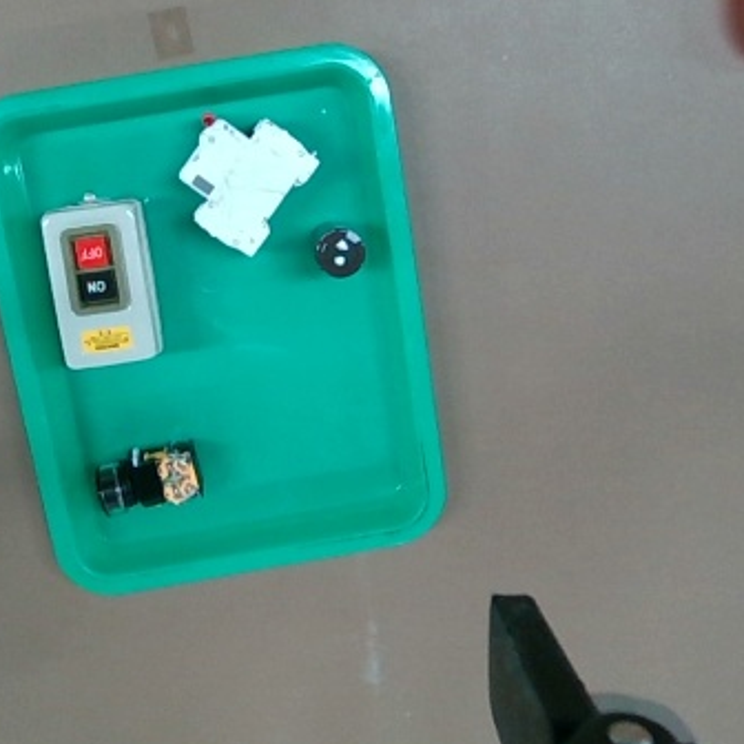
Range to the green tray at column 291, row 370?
Around 0.584 meters
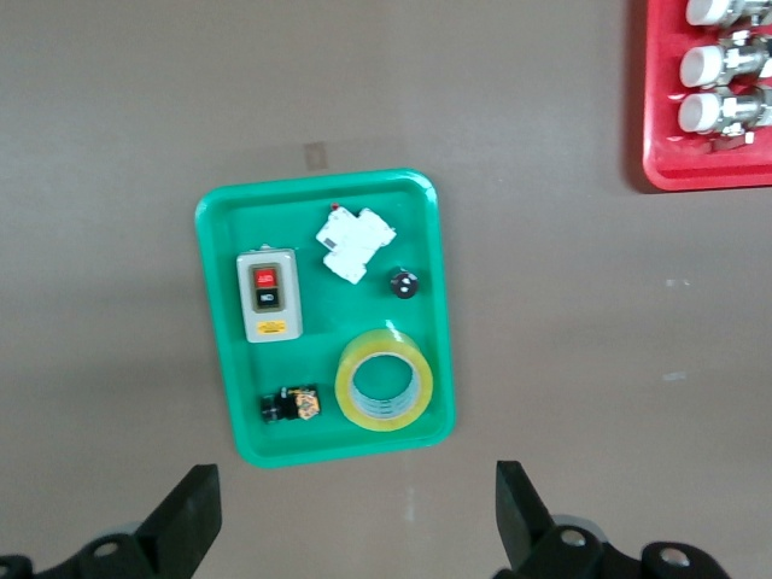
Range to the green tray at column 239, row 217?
Around 0.528 meters
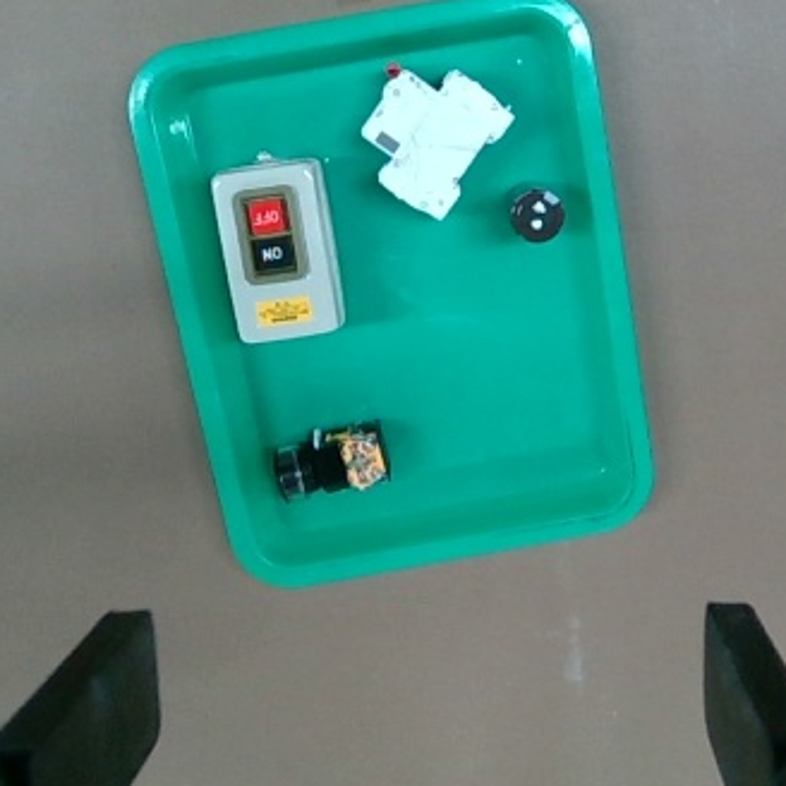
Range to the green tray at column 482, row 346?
Around 0.582 meters
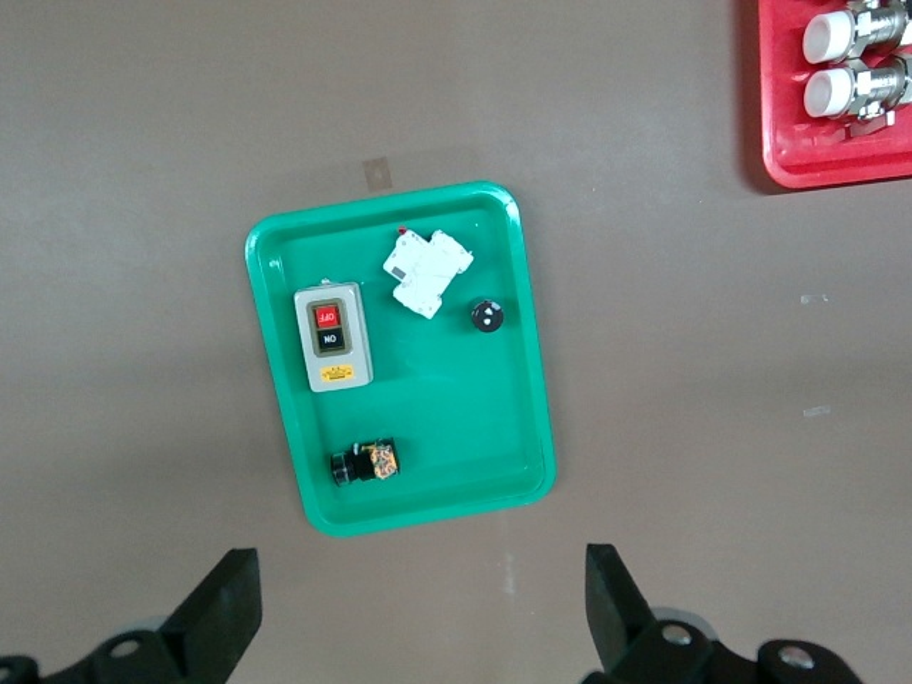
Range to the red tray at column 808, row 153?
Around 0.554 meters
